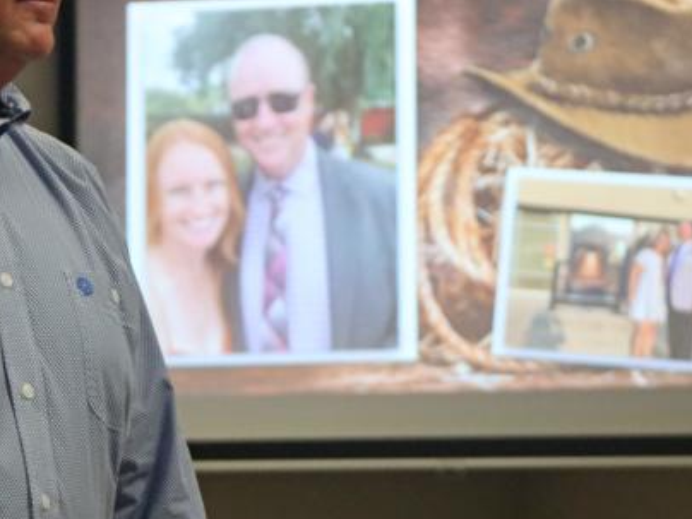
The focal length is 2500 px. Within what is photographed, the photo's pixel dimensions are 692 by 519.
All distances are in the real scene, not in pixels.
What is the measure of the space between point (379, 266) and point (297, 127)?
1.47 ft

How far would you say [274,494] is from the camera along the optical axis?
7.32m

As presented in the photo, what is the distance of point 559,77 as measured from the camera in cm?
685

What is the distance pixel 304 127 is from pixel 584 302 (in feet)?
2.97

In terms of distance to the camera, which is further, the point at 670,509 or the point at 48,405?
the point at 670,509

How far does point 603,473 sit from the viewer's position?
733 centimetres

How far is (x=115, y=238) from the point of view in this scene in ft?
6.78

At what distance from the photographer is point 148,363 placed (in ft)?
6.71

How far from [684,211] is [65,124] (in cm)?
173

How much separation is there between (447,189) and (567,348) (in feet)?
1.78

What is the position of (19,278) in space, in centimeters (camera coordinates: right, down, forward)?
(-24, 1, 186)

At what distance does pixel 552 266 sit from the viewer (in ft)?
22.4

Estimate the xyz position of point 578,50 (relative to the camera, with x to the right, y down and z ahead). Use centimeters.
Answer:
(63, -57, 683)

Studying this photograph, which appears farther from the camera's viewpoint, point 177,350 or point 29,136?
point 177,350

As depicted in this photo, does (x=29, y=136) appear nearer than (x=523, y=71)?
Yes

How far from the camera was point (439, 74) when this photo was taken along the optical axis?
689 cm

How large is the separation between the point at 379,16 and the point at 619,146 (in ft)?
2.46

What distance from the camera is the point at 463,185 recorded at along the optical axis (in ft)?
22.6

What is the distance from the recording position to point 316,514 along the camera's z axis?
734 centimetres

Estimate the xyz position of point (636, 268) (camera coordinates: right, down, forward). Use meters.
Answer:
(0.78, 0.02, 6.78)

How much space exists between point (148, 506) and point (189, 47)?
16.5 ft
